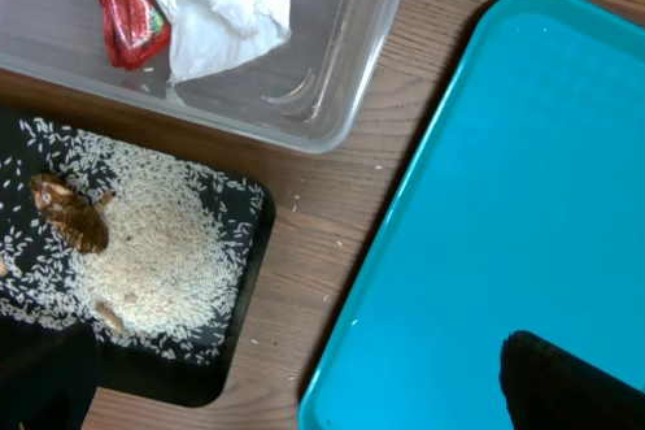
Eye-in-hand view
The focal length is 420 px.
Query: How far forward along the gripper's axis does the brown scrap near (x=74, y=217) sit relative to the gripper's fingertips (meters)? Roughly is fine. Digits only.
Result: 0.20
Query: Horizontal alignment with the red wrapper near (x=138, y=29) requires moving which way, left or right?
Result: left
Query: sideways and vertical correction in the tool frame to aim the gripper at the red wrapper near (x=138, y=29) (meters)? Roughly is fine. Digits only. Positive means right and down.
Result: [-0.11, -0.05]
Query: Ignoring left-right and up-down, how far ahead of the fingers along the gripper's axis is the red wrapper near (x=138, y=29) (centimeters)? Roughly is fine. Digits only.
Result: 23
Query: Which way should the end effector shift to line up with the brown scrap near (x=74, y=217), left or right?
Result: left
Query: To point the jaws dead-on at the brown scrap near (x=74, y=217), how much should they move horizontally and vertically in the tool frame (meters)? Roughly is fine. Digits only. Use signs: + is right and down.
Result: [-0.17, 0.08]
